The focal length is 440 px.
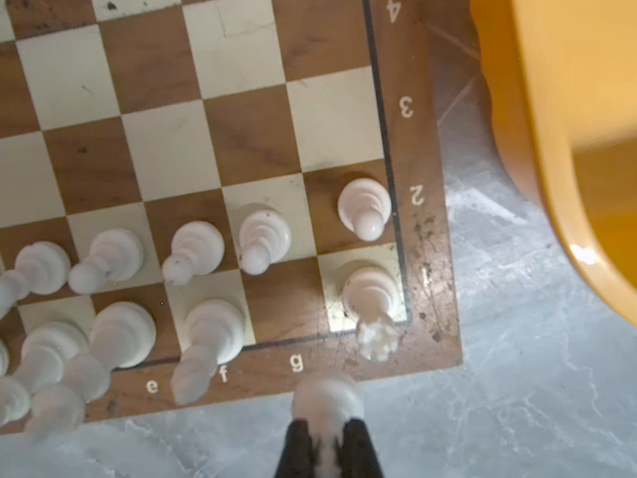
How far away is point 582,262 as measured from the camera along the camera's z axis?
0.277 ft

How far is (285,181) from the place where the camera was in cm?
13.5

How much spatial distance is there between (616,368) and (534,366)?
3.0 cm

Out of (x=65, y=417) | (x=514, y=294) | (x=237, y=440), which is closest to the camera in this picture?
(x=65, y=417)

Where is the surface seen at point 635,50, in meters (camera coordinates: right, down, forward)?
(0.099, -0.055, 0.129)

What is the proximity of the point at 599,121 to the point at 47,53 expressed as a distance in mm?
172

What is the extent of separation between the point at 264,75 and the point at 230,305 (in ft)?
0.23

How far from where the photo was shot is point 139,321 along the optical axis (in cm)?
14.4

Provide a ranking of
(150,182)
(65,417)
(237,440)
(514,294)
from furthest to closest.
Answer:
1. (237,440)
2. (514,294)
3. (150,182)
4. (65,417)

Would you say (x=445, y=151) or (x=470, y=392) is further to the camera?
(x=470, y=392)

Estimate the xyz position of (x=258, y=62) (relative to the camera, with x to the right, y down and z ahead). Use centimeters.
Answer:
(-1.7, -4.9, 12.5)

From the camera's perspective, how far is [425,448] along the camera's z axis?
0.18 metres

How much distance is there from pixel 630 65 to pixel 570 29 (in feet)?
0.07

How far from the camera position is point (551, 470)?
0.18m

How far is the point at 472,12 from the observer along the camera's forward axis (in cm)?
12.2

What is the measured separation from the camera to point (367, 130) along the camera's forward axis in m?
0.13

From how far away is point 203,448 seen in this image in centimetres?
18.4

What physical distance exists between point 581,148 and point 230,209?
11.5 centimetres

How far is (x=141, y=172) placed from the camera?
0.14 metres

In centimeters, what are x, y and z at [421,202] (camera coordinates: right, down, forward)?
(3.2, -1.1, 13.5)

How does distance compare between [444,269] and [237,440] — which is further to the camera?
[237,440]

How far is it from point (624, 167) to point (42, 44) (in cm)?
18.5

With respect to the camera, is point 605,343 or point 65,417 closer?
point 65,417
